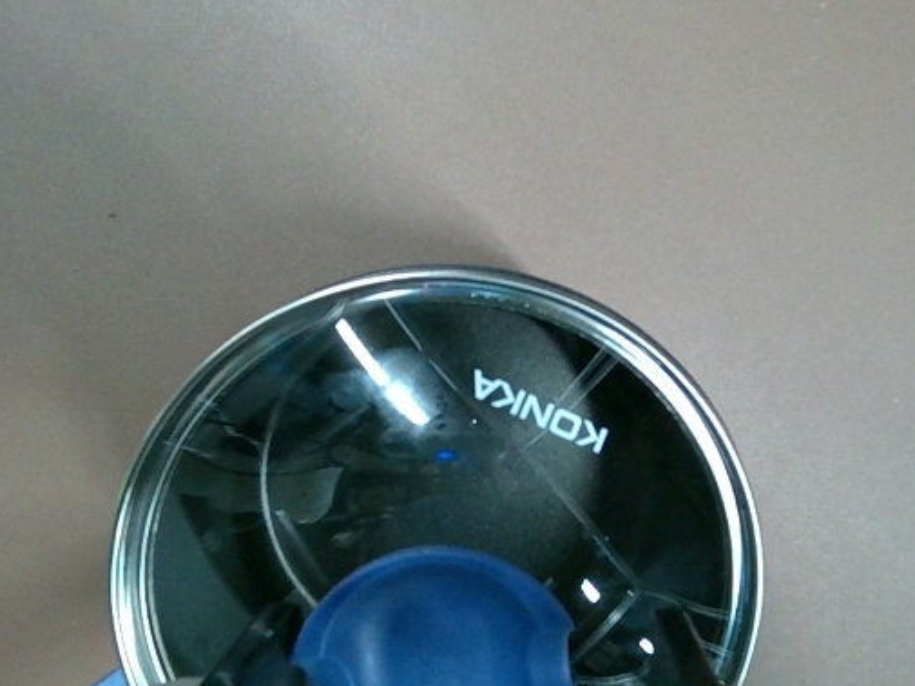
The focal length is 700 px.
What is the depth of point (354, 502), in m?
0.217
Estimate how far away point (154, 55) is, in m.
0.237
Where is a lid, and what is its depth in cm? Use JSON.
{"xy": [468, 408], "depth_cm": 21.5}
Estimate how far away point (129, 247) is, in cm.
24.6
